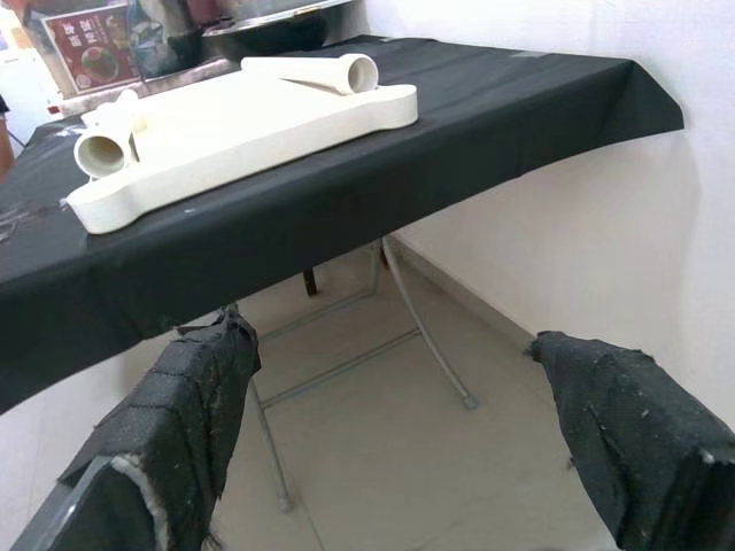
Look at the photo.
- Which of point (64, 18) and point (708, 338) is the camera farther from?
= point (64, 18)
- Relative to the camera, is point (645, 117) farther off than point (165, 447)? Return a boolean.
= True
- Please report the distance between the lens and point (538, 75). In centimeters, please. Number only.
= 62.6
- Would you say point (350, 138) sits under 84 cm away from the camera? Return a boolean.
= True
